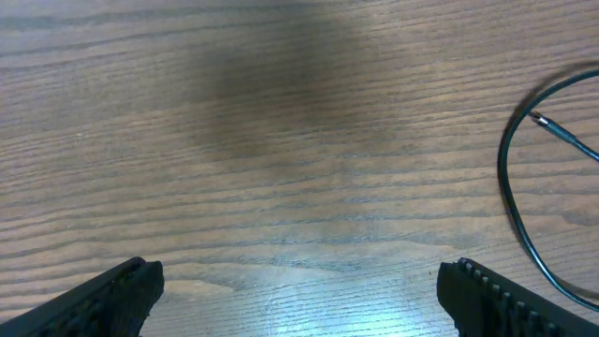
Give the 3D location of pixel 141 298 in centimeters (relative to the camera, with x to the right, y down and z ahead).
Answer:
(-4.6, 3.7, 8.6)

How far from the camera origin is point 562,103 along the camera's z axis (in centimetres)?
21.9

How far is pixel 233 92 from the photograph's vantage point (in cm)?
22.8

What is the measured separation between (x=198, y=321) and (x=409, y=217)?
0.560ft

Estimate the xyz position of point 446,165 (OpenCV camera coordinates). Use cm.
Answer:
(10.5, -0.3, 22.0)

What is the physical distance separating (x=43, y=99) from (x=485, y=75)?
0.34 metres

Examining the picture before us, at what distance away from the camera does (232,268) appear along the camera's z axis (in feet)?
0.73

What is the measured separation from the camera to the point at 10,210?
0.23m

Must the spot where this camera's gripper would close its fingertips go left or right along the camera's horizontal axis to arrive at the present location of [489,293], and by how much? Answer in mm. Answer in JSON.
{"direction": "right", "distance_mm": 47}

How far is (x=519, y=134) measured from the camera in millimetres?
219

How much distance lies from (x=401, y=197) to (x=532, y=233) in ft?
0.31

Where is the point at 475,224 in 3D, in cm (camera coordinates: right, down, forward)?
(12.5, 4.0, 21.7)

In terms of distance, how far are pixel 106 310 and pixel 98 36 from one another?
242mm

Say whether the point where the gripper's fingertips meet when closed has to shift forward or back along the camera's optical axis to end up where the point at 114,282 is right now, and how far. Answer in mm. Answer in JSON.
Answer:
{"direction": "back", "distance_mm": 20}

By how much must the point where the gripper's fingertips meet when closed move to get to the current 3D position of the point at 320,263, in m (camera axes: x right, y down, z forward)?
(0.014, 0.034, 0.124)

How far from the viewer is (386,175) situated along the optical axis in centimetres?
22.1

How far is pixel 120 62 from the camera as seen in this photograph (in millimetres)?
233

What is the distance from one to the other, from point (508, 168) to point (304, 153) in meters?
0.15

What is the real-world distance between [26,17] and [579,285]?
0.46 meters

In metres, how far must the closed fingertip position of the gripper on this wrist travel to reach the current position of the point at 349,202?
0.13

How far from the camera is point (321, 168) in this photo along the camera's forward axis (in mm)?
223

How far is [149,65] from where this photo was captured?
23.2 centimetres
